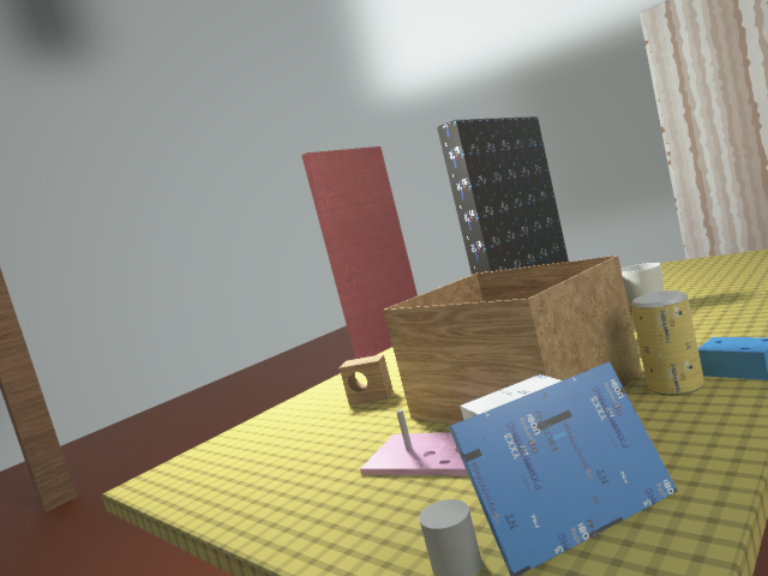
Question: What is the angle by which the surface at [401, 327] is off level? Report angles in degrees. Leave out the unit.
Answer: 90

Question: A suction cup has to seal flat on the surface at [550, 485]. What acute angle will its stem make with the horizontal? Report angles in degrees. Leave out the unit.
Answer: 25

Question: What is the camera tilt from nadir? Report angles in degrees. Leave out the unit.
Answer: 84

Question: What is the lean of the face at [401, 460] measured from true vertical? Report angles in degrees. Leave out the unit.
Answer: 90

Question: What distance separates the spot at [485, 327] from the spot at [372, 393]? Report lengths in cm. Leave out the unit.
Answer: 34

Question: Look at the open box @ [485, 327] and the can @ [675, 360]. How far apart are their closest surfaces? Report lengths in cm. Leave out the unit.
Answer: 3

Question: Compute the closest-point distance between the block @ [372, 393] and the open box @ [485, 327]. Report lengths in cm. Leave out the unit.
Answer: 11

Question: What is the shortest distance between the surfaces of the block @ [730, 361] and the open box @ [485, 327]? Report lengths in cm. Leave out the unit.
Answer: 8

